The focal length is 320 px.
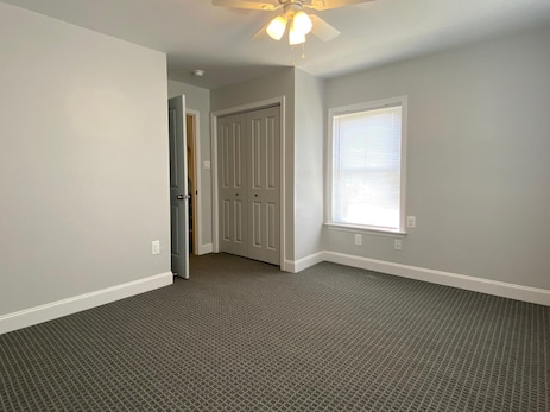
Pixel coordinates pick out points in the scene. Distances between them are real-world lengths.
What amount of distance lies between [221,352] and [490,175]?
3007mm

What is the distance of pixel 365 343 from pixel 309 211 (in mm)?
2070

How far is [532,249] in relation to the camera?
321 cm

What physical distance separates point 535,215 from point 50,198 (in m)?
4.30

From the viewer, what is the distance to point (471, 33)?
3.07 meters

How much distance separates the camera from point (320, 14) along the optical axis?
2597 mm

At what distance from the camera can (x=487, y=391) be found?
1939 millimetres

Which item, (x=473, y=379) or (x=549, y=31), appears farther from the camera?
(x=549, y=31)

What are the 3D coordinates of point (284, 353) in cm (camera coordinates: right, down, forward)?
(5, 100, 225)

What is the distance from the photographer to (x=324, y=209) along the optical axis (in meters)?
4.54

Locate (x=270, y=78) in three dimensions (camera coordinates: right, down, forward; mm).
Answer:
(-78, -1627, 4090)

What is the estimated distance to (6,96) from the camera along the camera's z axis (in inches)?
89.7

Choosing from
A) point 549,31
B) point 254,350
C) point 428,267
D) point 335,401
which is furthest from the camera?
point 428,267

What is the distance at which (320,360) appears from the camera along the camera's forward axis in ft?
7.17

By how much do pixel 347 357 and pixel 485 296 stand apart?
1.96m

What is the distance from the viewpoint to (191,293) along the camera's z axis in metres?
3.28

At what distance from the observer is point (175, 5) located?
232 centimetres

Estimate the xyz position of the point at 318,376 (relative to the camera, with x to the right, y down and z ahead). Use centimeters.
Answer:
(25, 103, 201)

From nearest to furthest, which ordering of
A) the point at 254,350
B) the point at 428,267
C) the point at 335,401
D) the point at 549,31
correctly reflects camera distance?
the point at 335,401
the point at 254,350
the point at 549,31
the point at 428,267

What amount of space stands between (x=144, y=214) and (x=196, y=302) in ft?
3.44

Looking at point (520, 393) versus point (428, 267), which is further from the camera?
point (428, 267)

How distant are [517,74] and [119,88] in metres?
3.73

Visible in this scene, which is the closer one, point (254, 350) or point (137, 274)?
point (254, 350)
